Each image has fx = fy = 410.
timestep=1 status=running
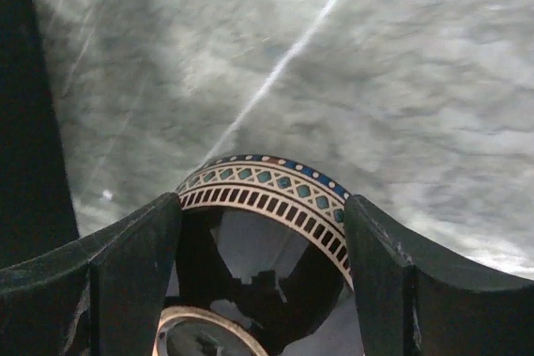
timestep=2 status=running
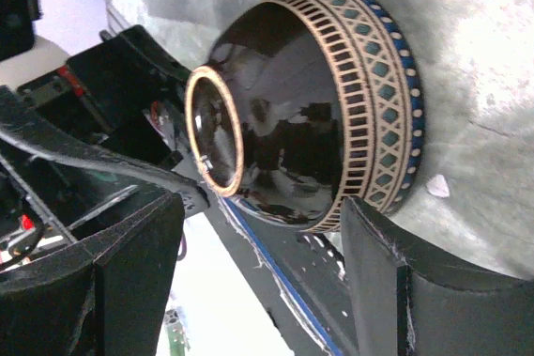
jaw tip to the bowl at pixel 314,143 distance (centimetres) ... 3
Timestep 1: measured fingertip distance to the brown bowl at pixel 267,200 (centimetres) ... 1
